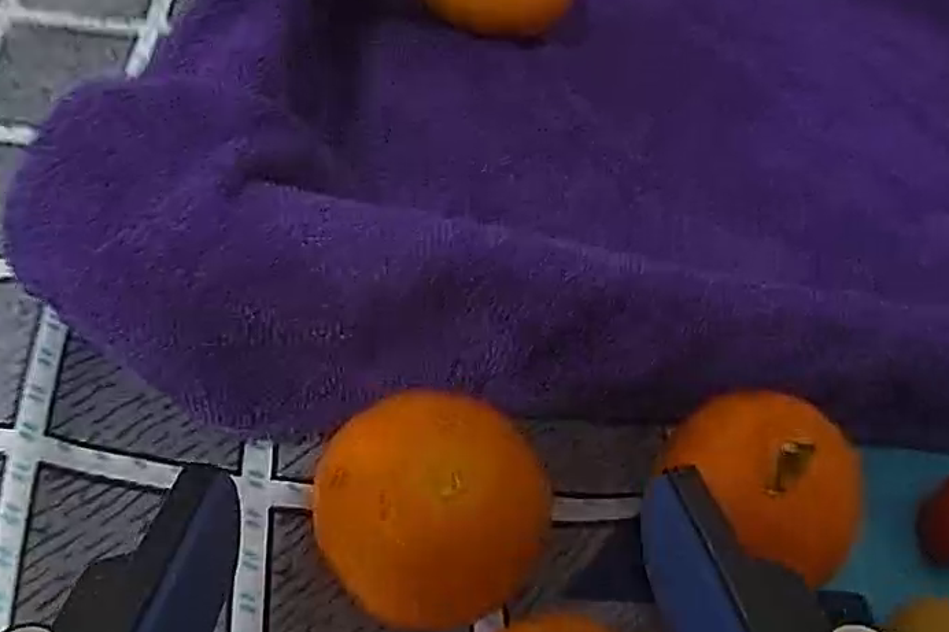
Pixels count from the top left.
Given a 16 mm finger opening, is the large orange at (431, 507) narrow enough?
No
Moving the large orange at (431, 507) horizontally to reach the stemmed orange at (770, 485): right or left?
Right
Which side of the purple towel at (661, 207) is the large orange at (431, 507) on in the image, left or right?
Left
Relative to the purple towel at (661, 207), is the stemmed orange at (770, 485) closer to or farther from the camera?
Closer
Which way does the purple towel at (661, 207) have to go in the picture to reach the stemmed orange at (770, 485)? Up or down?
Down
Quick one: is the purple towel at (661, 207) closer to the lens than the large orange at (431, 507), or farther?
Farther
